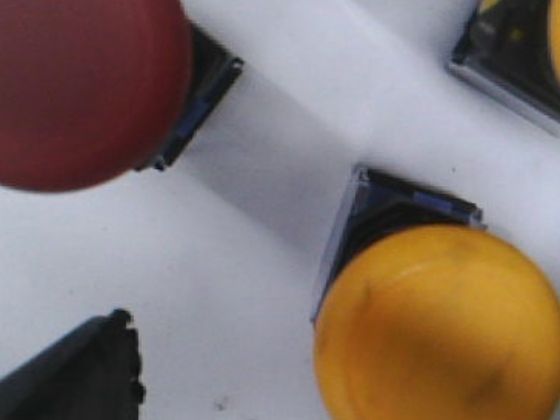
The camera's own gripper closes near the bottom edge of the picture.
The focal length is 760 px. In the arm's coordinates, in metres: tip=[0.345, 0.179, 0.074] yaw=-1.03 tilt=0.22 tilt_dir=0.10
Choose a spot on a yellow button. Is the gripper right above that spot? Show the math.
Yellow button: at (443, 333)
Spot straight below the gripper: (358, 410)
Offset right in the picture ≈ 0.012 m
Offset up in the picture ≈ 0.014 m
Picture right, in the arm's axes = (cos(yaw), sin(yaw)) = (cos(-1.03), sin(-1.03)) = (0.515, -0.857)
Picture up, in the arm's axes = (-sin(yaw), cos(yaw)) = (0.857, 0.515)
Move = offset right × picture right + offset up × picture up = 0.012 × (0.515, -0.857) + 0.014 × (0.857, 0.515) = (0.018, -0.003) m
Target = tip + move = (0.345, 0.179) + (0.018, -0.003) = (0.363, 0.176) m
Distance to move = √(0.018² + (-0.003)²) = 0.018 m
Lined up (within 0.02 m)? 0.018 < 0.02, so yes
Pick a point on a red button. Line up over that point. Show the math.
Red button: at (43, 45)
Spot straight below the gripper: (358, 410)
Offset right in the picture ≈ -0.044 m
Offset up in the picture ≈ 0.053 m
Picture right, in the arm's axes = (cos(yaw), sin(yaw)) = (cos(-1.03), sin(-1.03)) = (0.515, -0.857)
Picture up, in the arm's axes = (-sin(yaw), cos(yaw)) = (0.857, 0.515)
Move = offset right × picture right + offset up × picture up = -0.044 × (0.515, -0.857) + 0.053 × (0.857, 0.515) = (0.023, 0.065) m
Target = tip + move = (0.345, 0.179) + (0.023, 0.065) = (0.368, 0.244) m
Distance to move = √(0.023² + 0.065²) = 0.069 m
Lined up before moving (within 0.02 m)? 0.069 ≥ 0.02, so no
